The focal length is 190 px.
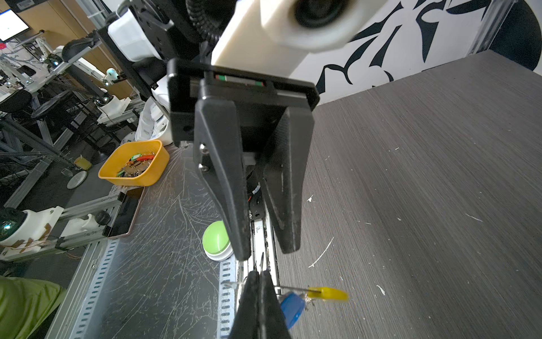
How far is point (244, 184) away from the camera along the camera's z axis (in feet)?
0.330

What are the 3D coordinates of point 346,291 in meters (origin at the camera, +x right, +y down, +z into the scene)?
(0.158, 0.202, 0.341)

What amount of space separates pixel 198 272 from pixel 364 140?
0.521 m

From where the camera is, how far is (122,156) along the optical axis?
747 mm

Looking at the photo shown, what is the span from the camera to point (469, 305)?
288 mm

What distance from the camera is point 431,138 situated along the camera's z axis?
45.6cm

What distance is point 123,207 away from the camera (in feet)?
2.072

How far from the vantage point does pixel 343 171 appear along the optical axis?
477 millimetres

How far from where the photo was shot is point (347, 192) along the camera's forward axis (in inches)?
17.44

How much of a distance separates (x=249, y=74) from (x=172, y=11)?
0.106 meters

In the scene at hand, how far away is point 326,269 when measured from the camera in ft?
1.215

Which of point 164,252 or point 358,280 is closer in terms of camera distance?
point 358,280

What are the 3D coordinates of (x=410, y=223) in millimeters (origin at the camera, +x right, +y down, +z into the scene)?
(297, 95, 371)

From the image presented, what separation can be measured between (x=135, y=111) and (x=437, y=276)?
4.298 feet

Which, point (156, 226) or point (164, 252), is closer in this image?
point (164, 252)

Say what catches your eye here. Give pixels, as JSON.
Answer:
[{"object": "blue tag", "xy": [291, 308]}]

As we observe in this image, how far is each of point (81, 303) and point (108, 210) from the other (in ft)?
0.852

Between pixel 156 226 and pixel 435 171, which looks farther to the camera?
pixel 156 226
